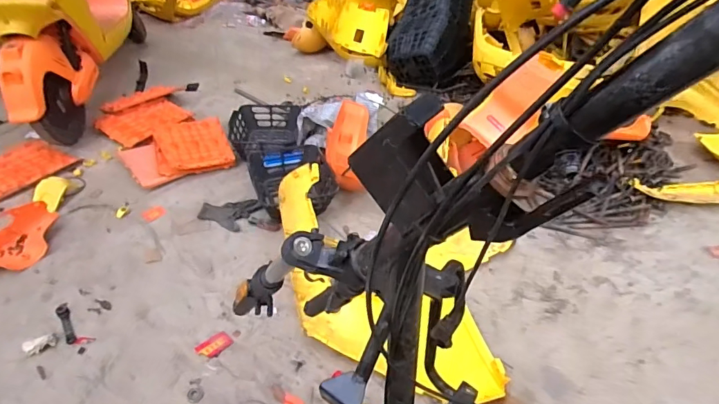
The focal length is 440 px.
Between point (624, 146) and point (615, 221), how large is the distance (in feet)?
1.425

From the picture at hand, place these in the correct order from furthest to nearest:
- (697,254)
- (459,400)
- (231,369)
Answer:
(697,254), (231,369), (459,400)

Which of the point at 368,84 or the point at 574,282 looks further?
the point at 368,84

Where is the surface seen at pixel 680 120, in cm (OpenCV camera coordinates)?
(159.2, -40.6, 217.5)

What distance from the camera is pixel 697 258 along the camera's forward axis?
1409mm

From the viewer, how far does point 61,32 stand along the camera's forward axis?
1811mm

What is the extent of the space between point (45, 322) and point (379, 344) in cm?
101.0

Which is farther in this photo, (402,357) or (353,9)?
(353,9)

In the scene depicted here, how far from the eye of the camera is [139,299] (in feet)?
3.900

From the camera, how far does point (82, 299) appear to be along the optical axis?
117.9cm

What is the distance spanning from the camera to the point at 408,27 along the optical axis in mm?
2269

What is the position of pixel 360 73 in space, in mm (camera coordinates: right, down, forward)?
(6, -714, 2443)

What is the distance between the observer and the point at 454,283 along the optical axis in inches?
24.48

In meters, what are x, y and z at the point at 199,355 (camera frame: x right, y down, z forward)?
(-0.390, 0.373, 1.068)

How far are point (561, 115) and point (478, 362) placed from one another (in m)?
0.864

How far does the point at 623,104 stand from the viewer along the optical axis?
0.816ft

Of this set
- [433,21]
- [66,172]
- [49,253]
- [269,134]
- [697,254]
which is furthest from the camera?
[433,21]

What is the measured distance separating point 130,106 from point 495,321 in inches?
72.92

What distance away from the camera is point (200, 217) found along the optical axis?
4.777 feet

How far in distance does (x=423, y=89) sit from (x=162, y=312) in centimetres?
167.6

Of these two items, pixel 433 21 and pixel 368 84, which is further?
pixel 368 84

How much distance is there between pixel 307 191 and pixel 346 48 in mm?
1461

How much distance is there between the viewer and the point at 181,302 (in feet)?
3.894
